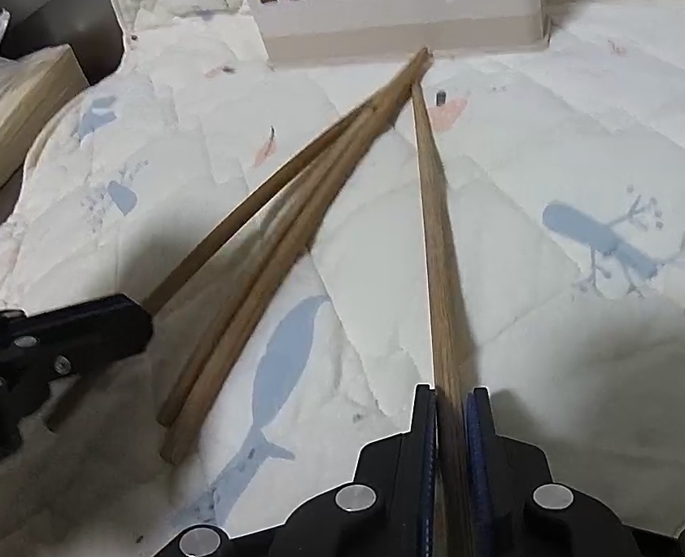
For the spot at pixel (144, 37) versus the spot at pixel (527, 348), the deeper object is the spot at pixel (144, 37).
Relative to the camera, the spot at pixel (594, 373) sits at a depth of 124 millimetres.
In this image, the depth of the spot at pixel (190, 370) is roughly 169 millimetres.
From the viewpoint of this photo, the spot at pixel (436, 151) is 209 millimetres away.
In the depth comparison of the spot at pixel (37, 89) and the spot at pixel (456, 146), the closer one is the spot at pixel (456, 146).
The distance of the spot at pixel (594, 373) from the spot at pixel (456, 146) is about 119 millimetres.
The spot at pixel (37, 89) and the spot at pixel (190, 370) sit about 441 millimetres from each other.
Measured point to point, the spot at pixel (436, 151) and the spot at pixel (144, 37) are 370 millimetres apart.
